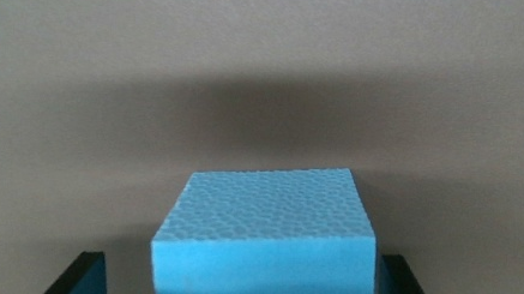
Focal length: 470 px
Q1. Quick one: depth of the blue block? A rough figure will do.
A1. 5 in

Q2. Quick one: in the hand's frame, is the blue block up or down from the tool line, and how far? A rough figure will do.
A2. 1 in up

